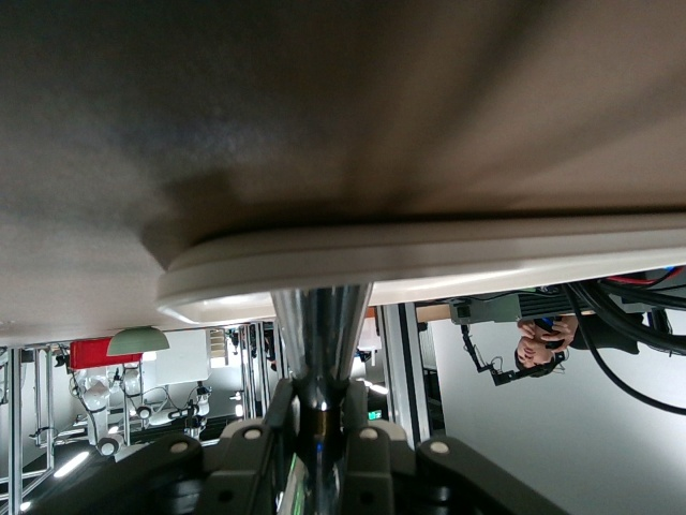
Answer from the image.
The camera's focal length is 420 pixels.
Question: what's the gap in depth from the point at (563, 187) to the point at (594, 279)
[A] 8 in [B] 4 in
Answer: A

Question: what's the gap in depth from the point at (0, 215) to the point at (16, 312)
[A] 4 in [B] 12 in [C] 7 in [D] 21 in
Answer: C

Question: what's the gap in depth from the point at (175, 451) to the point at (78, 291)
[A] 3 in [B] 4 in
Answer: A

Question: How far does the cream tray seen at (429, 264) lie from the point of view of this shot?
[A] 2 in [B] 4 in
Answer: B

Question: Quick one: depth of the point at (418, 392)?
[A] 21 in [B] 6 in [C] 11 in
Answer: A

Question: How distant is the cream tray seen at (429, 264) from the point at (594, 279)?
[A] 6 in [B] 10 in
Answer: B

